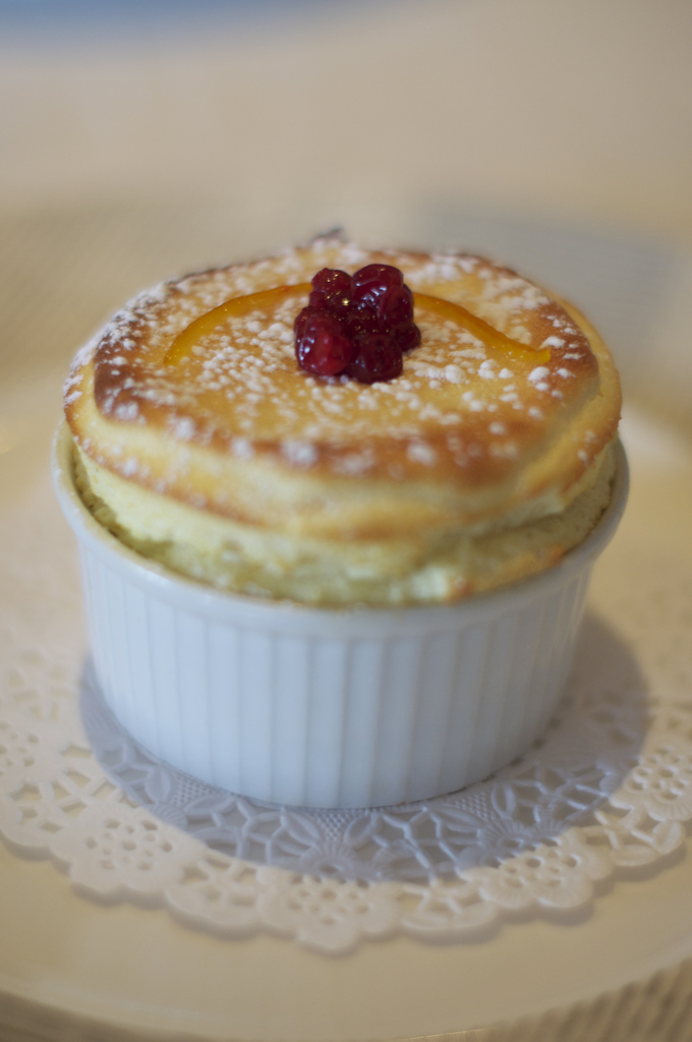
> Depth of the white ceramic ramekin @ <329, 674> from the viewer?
Maybe 22.2 cm.
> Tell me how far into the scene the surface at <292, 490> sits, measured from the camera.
It's roughly 21.1 cm from the lens.
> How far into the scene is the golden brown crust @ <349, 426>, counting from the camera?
The camera is 22.2 cm from the golden brown crust @ <349, 426>.
